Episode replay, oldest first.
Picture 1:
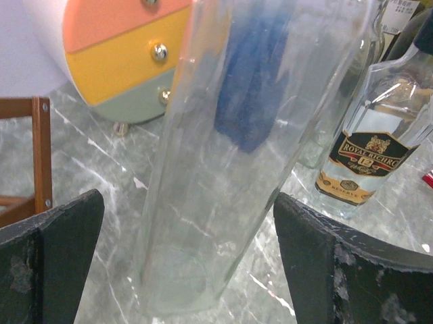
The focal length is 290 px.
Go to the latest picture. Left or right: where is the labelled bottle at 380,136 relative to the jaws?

right

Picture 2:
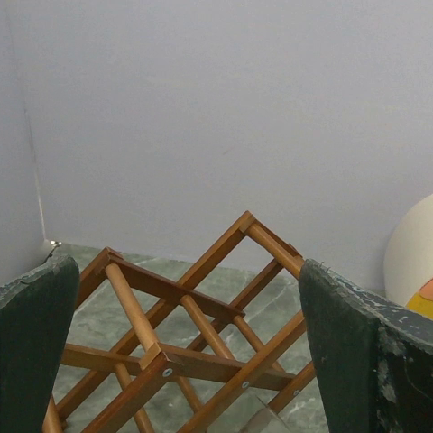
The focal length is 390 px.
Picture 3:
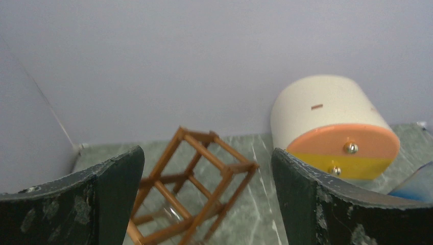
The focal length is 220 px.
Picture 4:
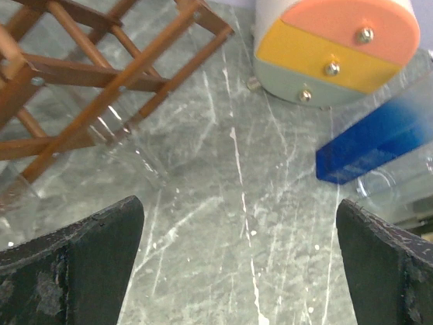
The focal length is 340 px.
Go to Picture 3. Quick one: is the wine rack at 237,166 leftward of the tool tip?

No.

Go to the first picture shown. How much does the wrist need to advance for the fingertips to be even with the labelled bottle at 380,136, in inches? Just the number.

4.2

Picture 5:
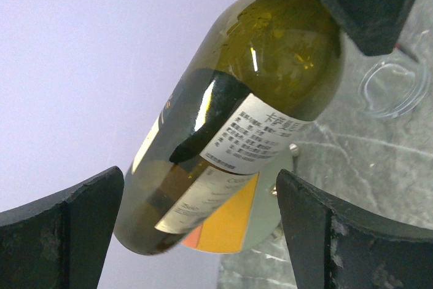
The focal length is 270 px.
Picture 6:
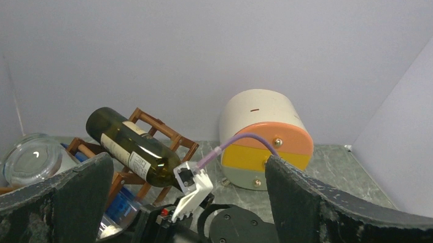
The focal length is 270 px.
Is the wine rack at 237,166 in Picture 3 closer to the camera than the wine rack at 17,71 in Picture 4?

No.

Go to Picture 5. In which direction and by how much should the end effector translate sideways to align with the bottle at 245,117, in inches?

right 0.9

